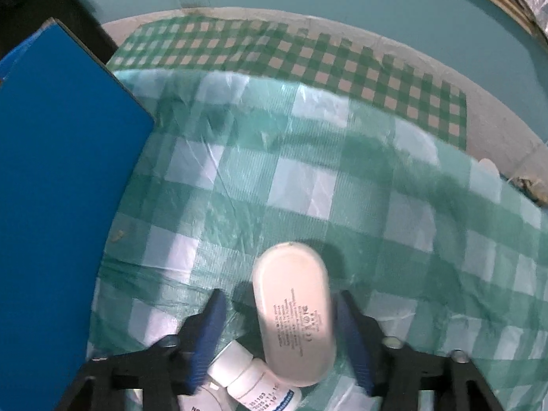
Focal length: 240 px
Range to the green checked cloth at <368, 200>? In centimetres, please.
13.2 centimetres

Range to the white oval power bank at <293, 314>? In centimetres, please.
10.4 centimetres

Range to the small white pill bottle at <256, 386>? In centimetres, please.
10.2 centimetres

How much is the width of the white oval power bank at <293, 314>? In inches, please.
1.3 inches

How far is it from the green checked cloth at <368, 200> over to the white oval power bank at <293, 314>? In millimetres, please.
77 millimetres

